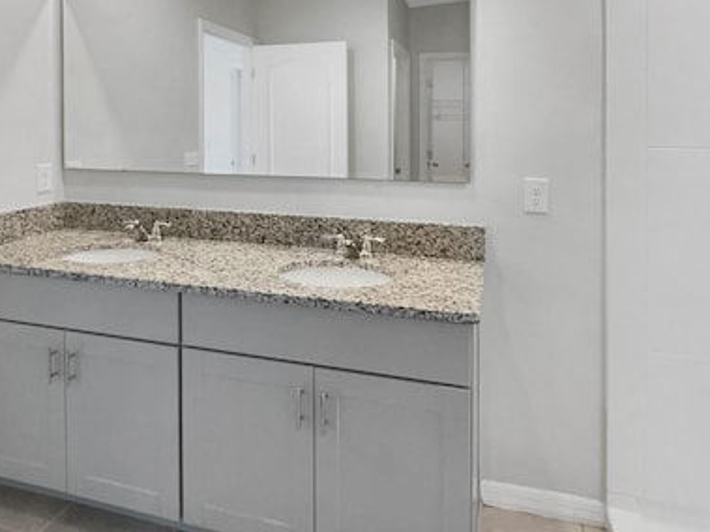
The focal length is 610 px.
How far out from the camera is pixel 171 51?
2345mm

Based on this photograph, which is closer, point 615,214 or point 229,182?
point 615,214

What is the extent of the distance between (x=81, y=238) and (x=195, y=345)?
91 cm

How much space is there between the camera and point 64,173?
256 centimetres

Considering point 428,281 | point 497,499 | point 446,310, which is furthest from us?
point 497,499

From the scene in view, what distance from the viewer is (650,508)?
2011 millimetres

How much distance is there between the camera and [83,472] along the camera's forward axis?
1.98 meters

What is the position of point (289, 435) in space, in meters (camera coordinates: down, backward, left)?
(0.47, -1.73, 0.18)

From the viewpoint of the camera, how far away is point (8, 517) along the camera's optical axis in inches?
82.2

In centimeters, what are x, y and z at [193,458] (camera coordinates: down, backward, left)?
(56, -184, 48)

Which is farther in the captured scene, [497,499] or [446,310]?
[497,499]

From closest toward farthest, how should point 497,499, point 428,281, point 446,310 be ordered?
point 446,310 → point 428,281 → point 497,499

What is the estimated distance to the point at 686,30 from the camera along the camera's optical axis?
1811mm

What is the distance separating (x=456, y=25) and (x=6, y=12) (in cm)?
165

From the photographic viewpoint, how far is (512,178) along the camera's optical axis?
2.03m

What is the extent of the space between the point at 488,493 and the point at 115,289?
1.43 metres

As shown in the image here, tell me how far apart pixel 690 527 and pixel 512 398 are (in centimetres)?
65

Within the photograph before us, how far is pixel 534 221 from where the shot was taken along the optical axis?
2.03 m

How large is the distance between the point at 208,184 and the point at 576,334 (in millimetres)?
1454

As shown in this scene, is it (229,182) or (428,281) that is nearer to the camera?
(428,281)

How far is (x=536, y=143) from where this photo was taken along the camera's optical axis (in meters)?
1.99

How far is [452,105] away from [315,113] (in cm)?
49

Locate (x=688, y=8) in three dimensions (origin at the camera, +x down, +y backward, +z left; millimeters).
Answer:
(-773, -1800, -997)
